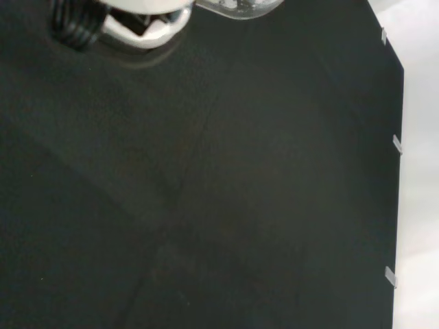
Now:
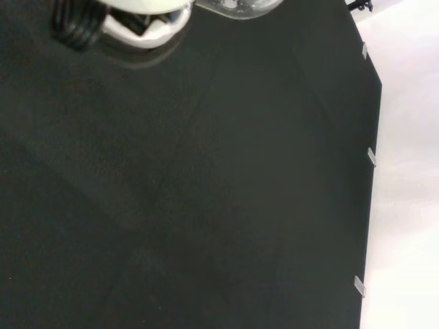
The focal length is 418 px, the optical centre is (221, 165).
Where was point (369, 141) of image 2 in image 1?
[394, 128]
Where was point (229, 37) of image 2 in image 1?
[243, 32]
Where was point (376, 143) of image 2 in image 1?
[401, 131]
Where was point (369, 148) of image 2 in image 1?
[394, 135]
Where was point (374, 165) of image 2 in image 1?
[400, 153]
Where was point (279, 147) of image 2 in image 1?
[300, 140]
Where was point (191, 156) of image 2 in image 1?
[211, 153]
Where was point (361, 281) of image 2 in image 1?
[393, 271]
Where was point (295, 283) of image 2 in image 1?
[324, 275]
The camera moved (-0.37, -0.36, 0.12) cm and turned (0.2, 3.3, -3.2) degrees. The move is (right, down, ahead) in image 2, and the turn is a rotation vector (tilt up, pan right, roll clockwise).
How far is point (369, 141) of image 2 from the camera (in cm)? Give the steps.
In image 1: (394, 128)
Lens distortion: small
Without the rotation = (394, 128) rotated by (-0.2, -3.3, 3.2) degrees = (368, 139)
Shift in y = 139 − 141 = -2 px, too small to triangulate
Depth ≈ 92.4 cm
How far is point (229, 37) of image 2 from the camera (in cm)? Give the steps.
In image 1: (243, 32)
Lens distortion: small
Without the rotation = (243, 32) rotated by (-0.2, -3.3, 3.2) degrees = (226, 35)
Shift in x = 226 − 229 = -3 px, too small to triangulate
Depth ≈ 54.0 cm
